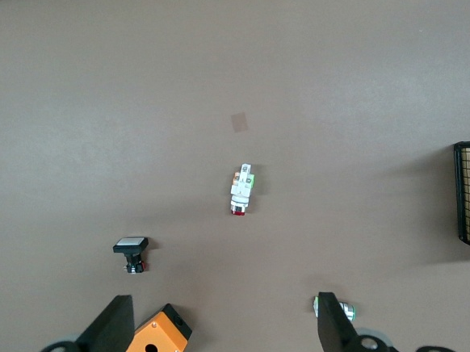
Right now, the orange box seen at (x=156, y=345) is 42.1 cm from the gripper tips.
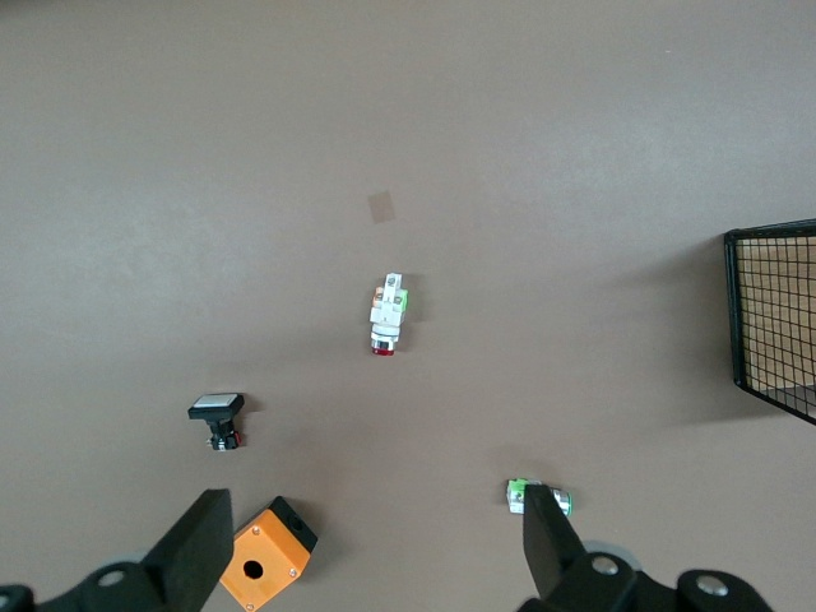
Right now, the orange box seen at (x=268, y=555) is 41.7 cm from the gripper tips.
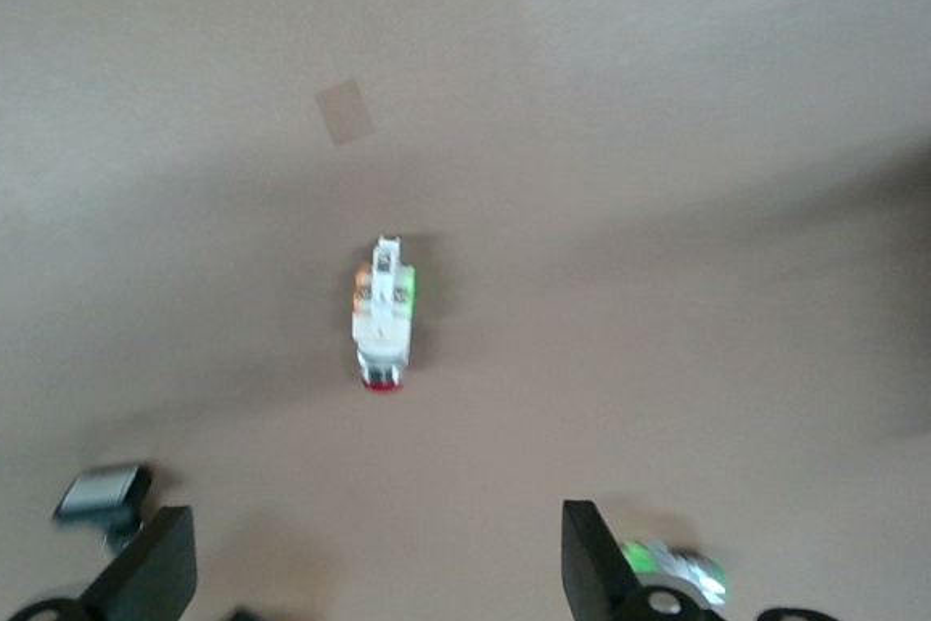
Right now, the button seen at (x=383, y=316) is 17.2 cm from the gripper tips.
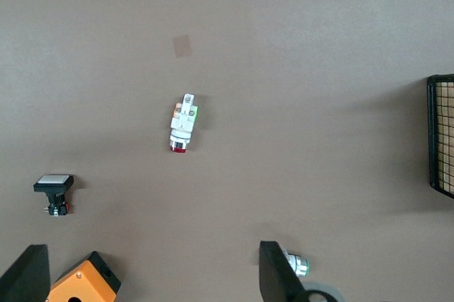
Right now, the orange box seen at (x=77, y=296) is 41.5 cm from the gripper tips.
